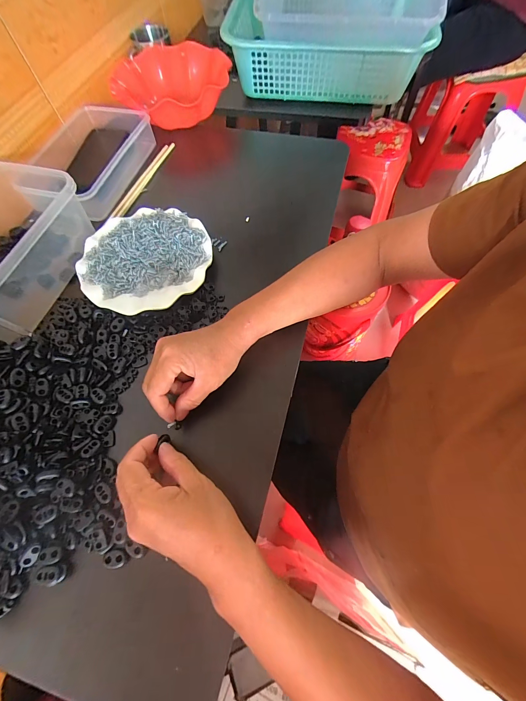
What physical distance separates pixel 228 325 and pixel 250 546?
0.202 meters

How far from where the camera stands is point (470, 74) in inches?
45.79

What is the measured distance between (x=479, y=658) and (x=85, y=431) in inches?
14.25

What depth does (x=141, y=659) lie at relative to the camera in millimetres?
242

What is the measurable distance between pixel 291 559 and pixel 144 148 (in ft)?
3.116

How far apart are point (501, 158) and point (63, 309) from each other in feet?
3.114

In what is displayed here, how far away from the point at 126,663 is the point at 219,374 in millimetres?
250

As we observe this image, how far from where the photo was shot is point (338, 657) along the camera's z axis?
0.211 metres

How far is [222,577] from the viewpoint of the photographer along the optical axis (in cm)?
21.7

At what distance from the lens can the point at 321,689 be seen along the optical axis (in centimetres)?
19.9

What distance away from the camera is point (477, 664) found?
162mm

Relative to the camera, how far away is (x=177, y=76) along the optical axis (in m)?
0.640

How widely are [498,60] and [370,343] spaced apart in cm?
116.4

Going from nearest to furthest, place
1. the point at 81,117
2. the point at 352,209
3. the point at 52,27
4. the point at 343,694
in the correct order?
the point at 343,694, the point at 52,27, the point at 81,117, the point at 352,209

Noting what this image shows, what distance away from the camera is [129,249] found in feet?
1.371

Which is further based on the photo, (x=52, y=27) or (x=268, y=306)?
(x=52, y=27)

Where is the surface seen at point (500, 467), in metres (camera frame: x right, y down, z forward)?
(0.157, 0.077, 0.192)

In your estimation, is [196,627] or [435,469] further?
[196,627]

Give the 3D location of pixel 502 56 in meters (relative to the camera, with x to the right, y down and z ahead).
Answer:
(0.902, -1.107, 1.099)

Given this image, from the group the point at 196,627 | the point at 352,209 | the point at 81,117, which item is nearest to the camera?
the point at 196,627

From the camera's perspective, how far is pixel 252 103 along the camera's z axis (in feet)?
2.005

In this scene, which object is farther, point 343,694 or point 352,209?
point 352,209

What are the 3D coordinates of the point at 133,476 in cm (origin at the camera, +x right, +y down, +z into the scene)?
(-10.5, 10.3, 23.7)
